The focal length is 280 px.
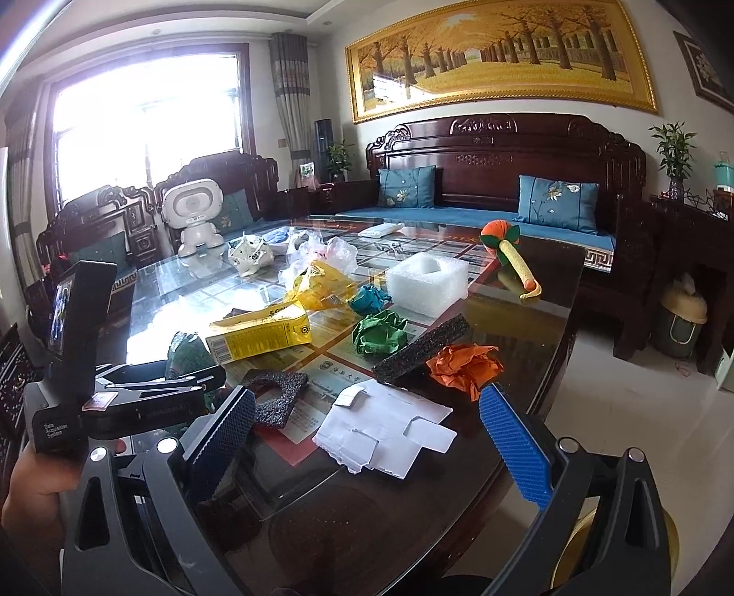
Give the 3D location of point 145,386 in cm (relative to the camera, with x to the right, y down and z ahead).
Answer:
(-14.5, 5.1, 13.9)

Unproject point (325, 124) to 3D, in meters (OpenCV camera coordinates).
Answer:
(-0.370, -1.695, 2.178)

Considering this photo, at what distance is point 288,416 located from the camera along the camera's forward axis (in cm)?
21.6

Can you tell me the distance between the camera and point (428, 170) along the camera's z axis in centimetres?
178.6

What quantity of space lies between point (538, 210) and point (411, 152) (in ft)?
3.63

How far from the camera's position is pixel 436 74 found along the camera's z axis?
150.2cm

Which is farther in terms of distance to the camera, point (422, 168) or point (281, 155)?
point (281, 155)

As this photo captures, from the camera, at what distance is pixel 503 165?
1458 mm

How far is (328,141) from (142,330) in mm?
2416

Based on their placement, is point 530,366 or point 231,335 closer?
point 530,366

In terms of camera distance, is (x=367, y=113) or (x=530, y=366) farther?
(x=367, y=113)

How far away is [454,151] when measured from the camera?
5.457 feet

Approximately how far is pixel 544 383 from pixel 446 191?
1.88m

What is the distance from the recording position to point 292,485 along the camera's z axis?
0.16 meters

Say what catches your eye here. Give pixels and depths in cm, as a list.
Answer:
- dark wooden sofa [495,184]: 154.9 cm
- orange paper ball [463,367]: 21.1 cm
- black foam strip [421,349]: 21.0 cm
- carrot-shaped toy [508,257]: 46.1 cm
- white foam block [426,284]: 33.1 cm
- white cardboard [385,427]: 17.5 cm

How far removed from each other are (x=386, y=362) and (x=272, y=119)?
110.37 inches

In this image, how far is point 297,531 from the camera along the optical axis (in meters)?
0.13

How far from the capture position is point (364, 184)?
2.05 metres
